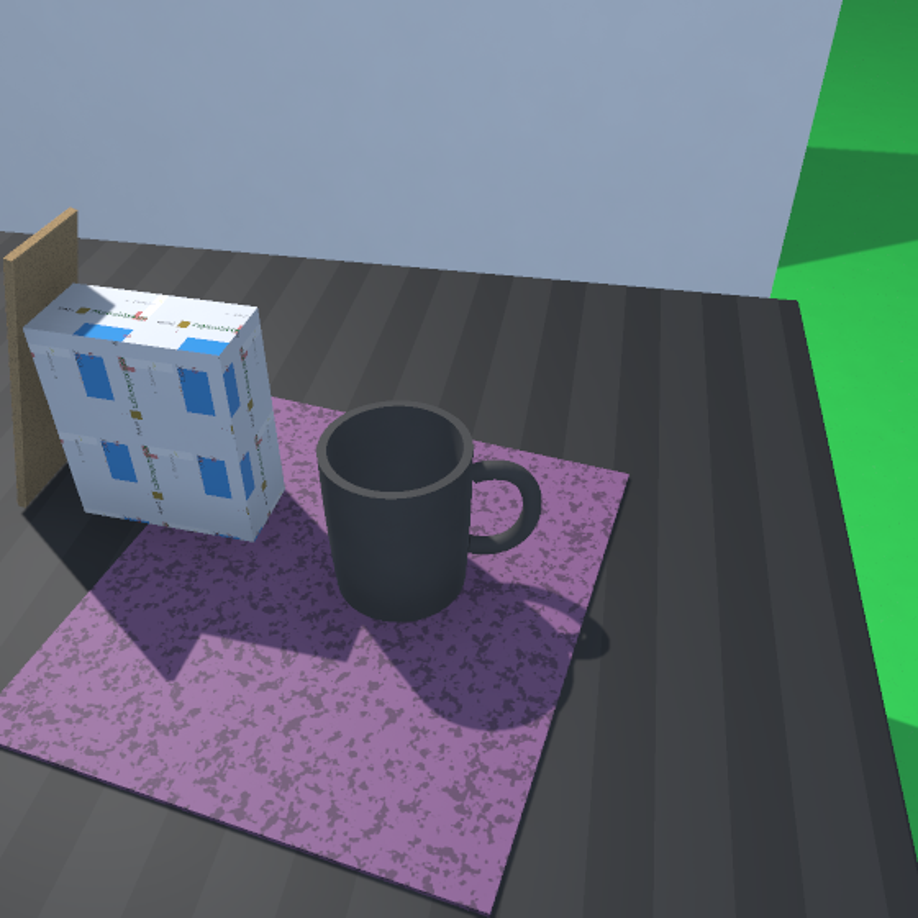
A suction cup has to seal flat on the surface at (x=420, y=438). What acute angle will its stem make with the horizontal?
1 degree
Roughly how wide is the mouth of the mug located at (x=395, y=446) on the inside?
66 millimetres
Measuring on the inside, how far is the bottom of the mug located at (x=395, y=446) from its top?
85 millimetres
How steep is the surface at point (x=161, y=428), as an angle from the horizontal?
90 degrees
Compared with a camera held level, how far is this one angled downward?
39 degrees
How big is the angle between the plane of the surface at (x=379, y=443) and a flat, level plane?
89 degrees
